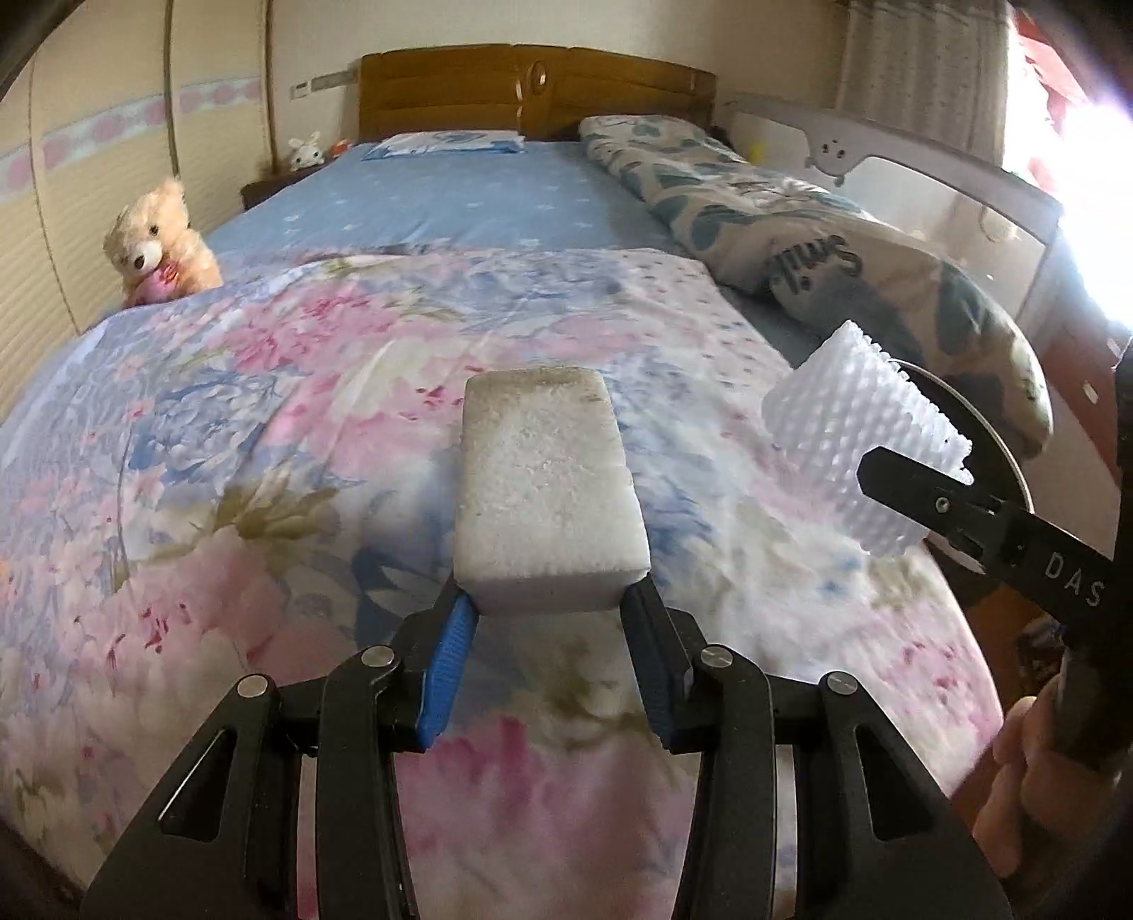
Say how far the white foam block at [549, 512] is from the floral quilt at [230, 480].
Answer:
17.8 cm
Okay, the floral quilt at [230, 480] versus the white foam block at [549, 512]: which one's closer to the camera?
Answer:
the white foam block
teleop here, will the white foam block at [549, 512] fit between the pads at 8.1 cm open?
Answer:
yes
